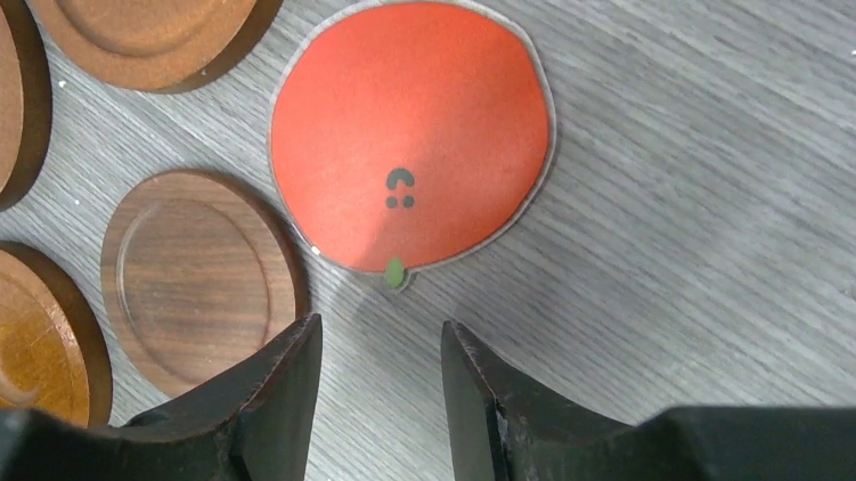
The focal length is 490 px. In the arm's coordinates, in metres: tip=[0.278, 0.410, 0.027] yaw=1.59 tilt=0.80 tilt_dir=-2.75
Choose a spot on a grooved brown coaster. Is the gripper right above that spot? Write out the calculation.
Grooved brown coaster: pixel (204, 287)
Where the gripper would land: (389, 322)
Error right in the picture ≈ -0.069 m
Error up in the picture ≈ 0.007 m
Picture right, in the arm's axes = (cos(yaw), sin(yaw)) = (cos(1.59), sin(1.59)) = (-0.019, 1.000)
Picture up, in the arm's axes = (-sin(yaw), cos(yaw)) = (-1.000, -0.019)
Move = error right · picture right + error up · picture up = -0.069 · (-0.019, 1.000) + 0.007 · (-1.000, -0.019) = (-0.006, -0.069) m
New position = tip + move = (0.278, 0.410) + (-0.006, -0.069) = (0.272, 0.341) m
Length of the move = √((-0.006)² + (-0.069)²) = 0.069 m
Lined up (within 0.02 m)? 0.069 ≥ 0.02, so no
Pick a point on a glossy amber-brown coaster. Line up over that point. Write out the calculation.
Glossy amber-brown coaster: pixel (16, 353)
Where the gripper would land: (389, 322)
Error right in the picture ≈ -0.177 m
Error up in the picture ≈ -0.030 m
Picture right, in the arm's axes = (cos(yaw), sin(yaw)) = (cos(1.59), sin(1.59)) = (-0.019, 1.000)
Picture up, in the arm's axes = (-sin(yaw), cos(yaw)) = (-1.000, -0.019)
Move = error right · picture right + error up · picture up = -0.177 · (-0.019, 1.000) + (-0.030) · (-1.000, -0.019) = (0.033, -0.176) m
New position = tip + move = (0.278, 0.410) + (0.033, -0.176) = (0.311, 0.234) m
Length of the move = √(0.033² + (-0.176)²) = 0.179 m
Lined up before moving (within 0.02 m)? 0.179 ≥ 0.02, so no
